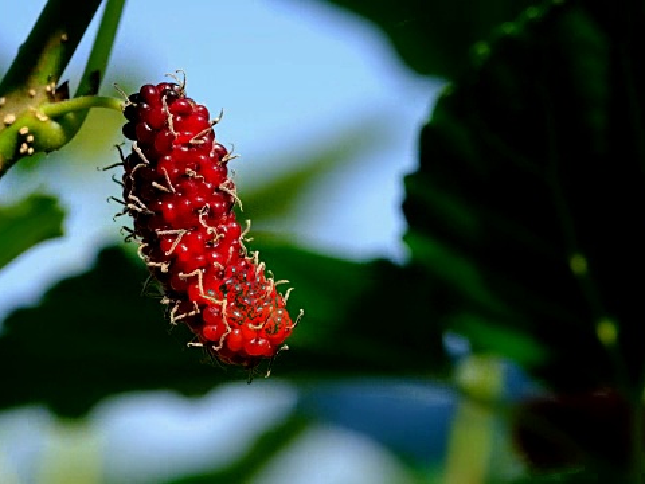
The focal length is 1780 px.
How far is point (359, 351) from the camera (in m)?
0.255
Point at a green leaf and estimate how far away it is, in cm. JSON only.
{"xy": [155, 352], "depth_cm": 25.6}
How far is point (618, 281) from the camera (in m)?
0.239
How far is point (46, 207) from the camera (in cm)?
15.0
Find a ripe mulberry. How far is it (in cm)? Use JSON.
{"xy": [196, 227], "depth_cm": 16.9}
